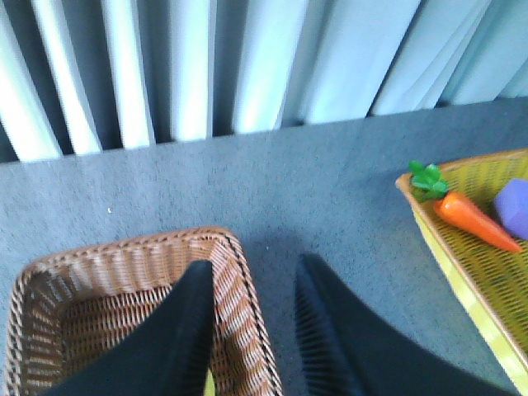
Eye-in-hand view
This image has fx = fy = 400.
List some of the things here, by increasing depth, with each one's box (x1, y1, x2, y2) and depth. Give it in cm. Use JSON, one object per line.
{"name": "brown wicker basket", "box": [3, 227, 282, 396], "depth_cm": 45.6}
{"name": "yellow tray", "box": [396, 148, 528, 395], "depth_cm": 54.5}
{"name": "orange toy carrot", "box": [409, 161, 521, 252], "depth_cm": 57.6}

